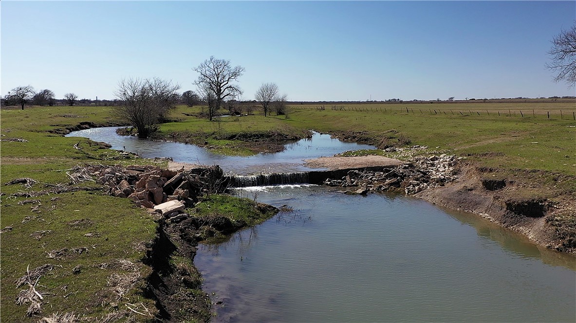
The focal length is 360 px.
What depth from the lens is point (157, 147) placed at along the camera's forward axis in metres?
37.4

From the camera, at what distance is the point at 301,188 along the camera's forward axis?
73.3ft

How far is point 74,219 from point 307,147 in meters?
29.6

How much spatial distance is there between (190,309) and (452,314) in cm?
637

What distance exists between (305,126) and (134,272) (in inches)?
2208

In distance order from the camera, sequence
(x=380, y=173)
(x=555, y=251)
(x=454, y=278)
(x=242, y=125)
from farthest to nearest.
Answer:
(x=242, y=125) → (x=380, y=173) → (x=555, y=251) → (x=454, y=278)

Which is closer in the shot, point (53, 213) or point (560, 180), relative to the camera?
point (53, 213)

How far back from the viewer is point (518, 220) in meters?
15.3

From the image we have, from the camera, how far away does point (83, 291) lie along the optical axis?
7.10 meters

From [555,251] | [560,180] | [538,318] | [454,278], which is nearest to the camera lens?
[538,318]

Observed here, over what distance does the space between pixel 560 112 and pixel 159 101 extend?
204 feet

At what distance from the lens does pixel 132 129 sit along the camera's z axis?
1988 inches

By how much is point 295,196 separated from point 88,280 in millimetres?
13645

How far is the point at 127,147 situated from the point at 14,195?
24.3 m

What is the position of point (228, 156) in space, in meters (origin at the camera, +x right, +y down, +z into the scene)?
(-5.22, -0.45, 31.81)

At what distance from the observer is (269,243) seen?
43.6ft

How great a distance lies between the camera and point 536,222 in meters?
14.7

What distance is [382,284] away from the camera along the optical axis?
409 inches

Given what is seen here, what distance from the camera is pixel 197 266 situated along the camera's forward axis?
434 inches

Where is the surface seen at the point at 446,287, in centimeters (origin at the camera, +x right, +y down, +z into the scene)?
(452, 361, 1034)

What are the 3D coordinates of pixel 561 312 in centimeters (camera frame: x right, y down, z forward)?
(698, 384, 923)

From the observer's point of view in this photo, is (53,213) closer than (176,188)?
Yes

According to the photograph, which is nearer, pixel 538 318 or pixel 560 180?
pixel 538 318
